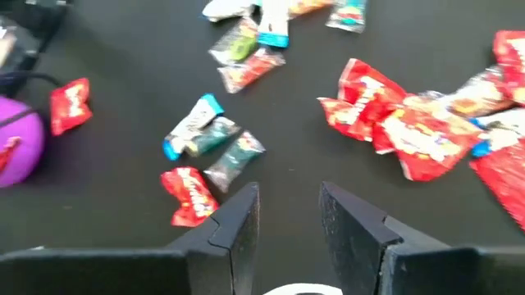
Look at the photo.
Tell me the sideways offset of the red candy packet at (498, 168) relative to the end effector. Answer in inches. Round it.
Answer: 7in right.
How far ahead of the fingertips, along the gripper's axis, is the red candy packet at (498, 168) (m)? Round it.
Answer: 0.11m.
